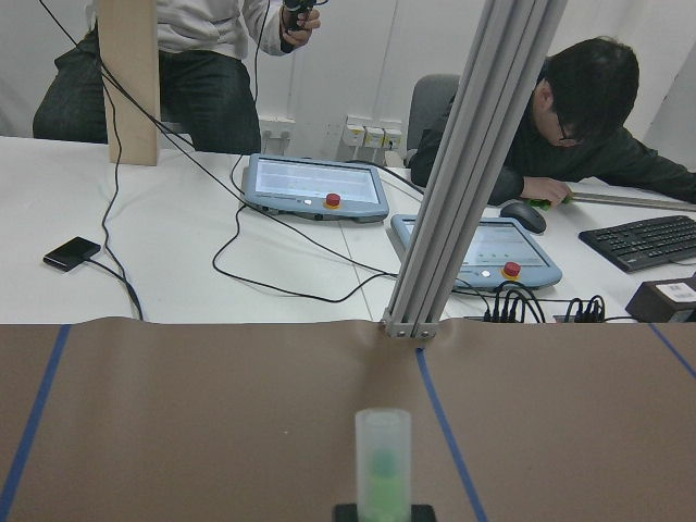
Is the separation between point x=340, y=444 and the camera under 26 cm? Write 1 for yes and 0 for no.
0
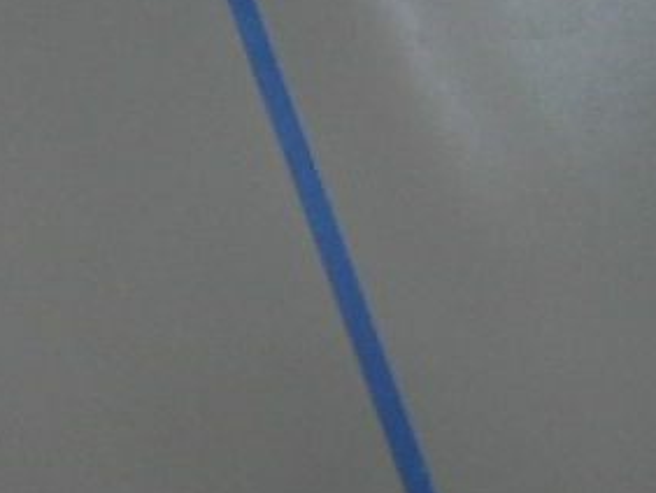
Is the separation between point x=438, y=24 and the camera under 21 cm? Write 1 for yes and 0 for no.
0
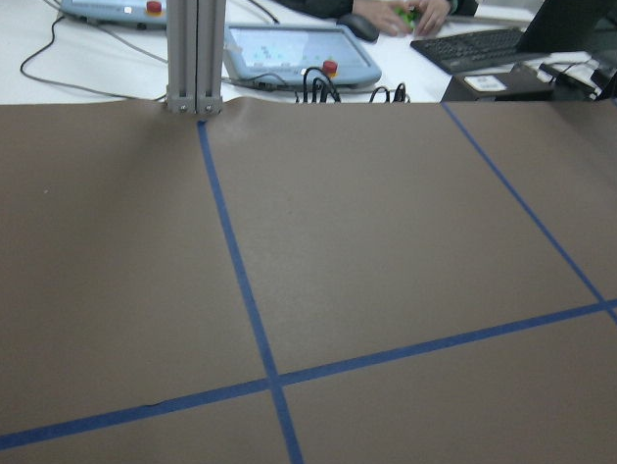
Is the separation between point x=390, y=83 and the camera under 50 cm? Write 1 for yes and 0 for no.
0
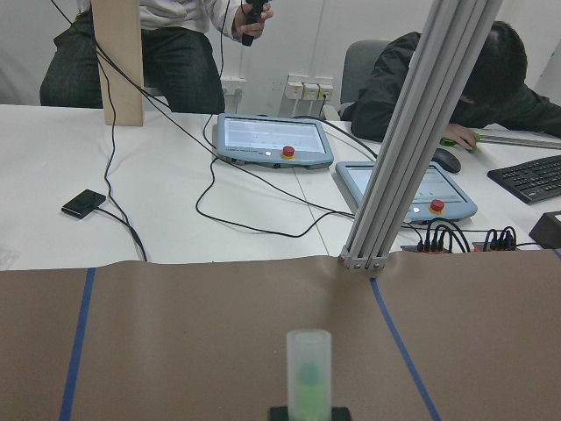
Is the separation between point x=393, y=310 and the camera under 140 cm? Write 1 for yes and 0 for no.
1
